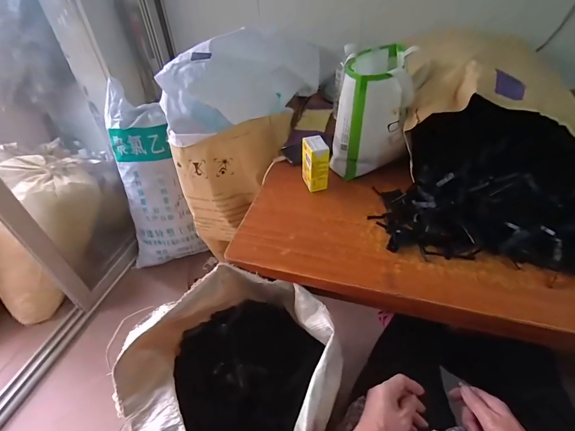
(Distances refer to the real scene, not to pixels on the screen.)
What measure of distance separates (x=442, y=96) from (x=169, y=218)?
0.953m

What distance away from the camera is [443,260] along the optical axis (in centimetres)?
56.5

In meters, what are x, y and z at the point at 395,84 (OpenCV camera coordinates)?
(0.198, -0.242, 0.575)

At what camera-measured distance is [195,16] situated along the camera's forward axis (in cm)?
124.0

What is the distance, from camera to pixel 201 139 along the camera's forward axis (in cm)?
82.2

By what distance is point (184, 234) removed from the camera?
121.6 cm

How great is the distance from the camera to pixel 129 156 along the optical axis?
3.499 feet

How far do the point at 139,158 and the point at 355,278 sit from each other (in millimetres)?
871

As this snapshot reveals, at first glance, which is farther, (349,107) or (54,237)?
(54,237)

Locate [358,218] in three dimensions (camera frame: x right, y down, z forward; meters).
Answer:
(0.149, 0.005, 0.654)

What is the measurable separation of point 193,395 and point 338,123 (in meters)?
0.622

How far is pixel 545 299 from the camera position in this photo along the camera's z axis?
50.2cm

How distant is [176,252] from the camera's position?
1.246 m

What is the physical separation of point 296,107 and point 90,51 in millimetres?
873

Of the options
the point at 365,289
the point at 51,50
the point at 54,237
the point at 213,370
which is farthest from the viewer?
the point at 51,50

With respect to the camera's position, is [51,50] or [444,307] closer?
[444,307]

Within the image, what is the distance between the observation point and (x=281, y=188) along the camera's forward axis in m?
0.743

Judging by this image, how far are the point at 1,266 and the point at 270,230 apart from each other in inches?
39.20

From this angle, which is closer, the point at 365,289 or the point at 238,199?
the point at 365,289

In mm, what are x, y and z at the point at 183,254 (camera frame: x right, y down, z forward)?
(-423, 158, 1265)

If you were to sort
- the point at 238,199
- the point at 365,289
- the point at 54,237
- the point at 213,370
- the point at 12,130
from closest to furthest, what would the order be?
the point at 365,289
the point at 213,370
the point at 238,199
the point at 54,237
the point at 12,130

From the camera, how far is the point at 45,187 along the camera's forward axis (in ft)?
3.213

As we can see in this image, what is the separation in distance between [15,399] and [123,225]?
72.6 cm
